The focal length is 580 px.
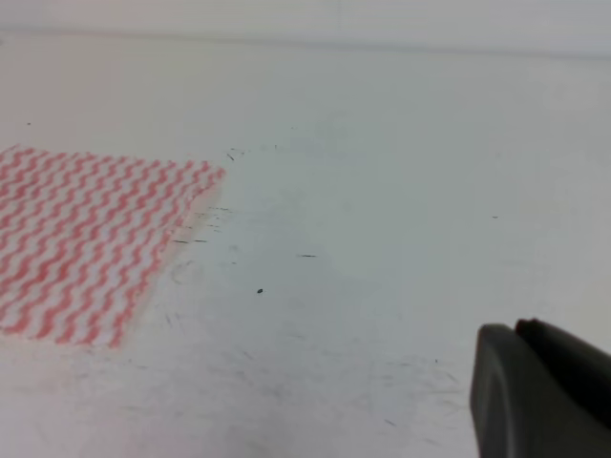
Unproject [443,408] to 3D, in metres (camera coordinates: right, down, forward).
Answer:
(0.074, 0.081, 0.291)

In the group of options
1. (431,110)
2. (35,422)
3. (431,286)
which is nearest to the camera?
(35,422)

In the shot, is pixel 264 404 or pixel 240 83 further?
pixel 240 83

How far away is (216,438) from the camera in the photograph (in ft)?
0.907

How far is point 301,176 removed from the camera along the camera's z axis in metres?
0.470

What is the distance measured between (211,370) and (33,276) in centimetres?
14.2

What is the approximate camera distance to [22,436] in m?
0.276

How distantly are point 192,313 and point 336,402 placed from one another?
103 mm

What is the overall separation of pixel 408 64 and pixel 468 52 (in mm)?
88

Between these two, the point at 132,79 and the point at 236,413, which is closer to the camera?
the point at 236,413

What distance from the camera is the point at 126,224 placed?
16.18 inches

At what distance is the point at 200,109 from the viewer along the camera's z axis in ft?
1.875

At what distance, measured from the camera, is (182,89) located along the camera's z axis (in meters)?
0.609

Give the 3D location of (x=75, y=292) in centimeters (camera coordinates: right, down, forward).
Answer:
(-13.3, 2.8, 35.5)

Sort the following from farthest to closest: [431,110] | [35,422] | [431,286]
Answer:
[431,110], [431,286], [35,422]

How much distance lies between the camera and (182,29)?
29.08 inches

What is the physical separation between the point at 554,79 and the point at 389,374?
47.1 centimetres

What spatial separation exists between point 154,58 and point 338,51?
218 mm

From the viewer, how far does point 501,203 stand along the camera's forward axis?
1.445 feet

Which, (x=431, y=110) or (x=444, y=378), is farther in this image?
(x=431, y=110)

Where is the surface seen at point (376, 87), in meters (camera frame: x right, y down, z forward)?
(0.087, -0.168, 0.617)

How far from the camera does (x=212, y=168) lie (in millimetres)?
477

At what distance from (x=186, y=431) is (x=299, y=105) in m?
0.382
